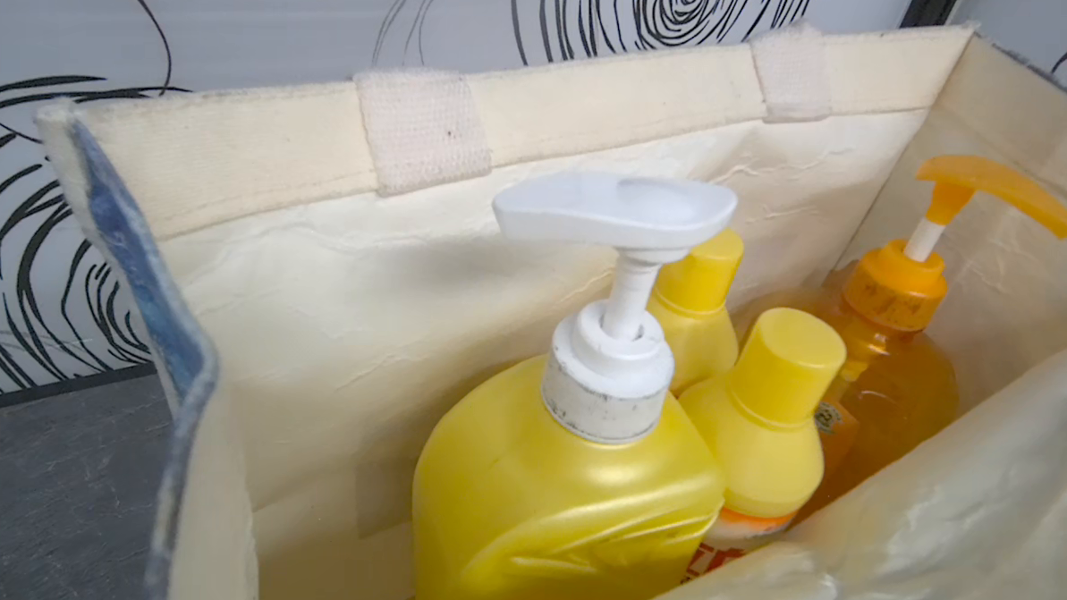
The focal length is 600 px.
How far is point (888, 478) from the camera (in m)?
0.182
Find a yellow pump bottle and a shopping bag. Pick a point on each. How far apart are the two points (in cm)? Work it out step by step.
Yellow pump bottle: at (566, 473), depth ~ 16.8 cm
Shopping bag: at (328, 283), depth ~ 17.5 cm
Difference in the image plane ~ 8.5 cm
Depth difference = 17.5 - 16.8 = 0.7 cm
Distance = sqrt(difference in the image plane**2 + depth difference**2) = sqrt(8.5**2 + 0.7**2) = 8.5 cm
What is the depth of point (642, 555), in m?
0.180
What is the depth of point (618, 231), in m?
0.130
